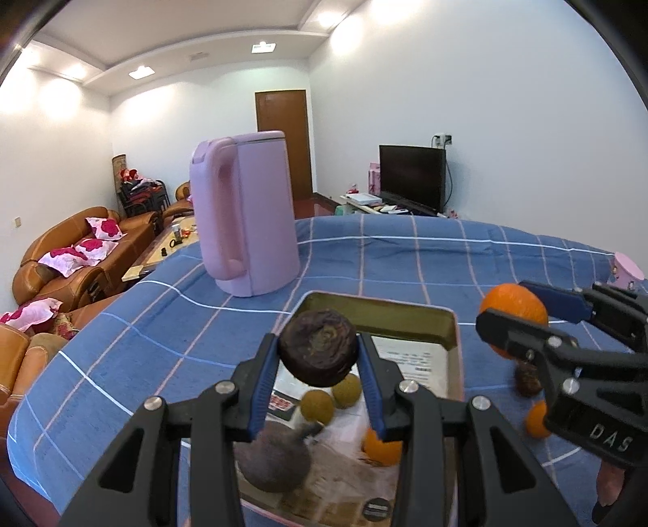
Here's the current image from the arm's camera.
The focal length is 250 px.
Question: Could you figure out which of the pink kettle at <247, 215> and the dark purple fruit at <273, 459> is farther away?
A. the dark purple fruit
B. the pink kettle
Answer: B. the pink kettle

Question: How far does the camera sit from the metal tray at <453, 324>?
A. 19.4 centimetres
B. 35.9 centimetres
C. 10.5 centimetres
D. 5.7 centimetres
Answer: A. 19.4 centimetres

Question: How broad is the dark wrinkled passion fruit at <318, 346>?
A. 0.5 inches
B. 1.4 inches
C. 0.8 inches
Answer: B. 1.4 inches

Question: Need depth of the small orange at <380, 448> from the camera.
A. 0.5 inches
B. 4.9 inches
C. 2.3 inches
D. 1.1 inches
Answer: B. 4.9 inches

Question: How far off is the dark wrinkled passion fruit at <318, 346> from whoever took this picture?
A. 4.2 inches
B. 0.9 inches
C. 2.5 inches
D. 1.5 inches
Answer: A. 4.2 inches

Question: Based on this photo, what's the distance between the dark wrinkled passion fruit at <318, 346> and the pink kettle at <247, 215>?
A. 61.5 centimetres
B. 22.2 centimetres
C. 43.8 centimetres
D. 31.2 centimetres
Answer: B. 22.2 centimetres

